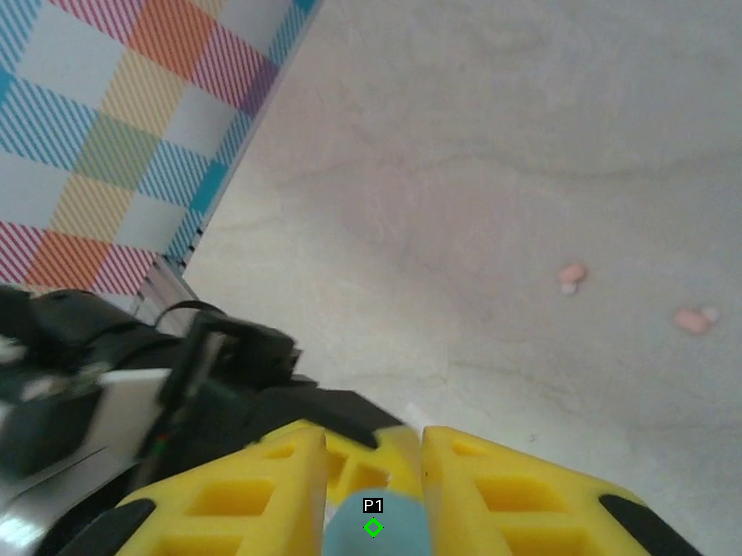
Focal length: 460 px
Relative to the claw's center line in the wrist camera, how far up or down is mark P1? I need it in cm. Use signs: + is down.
2.6
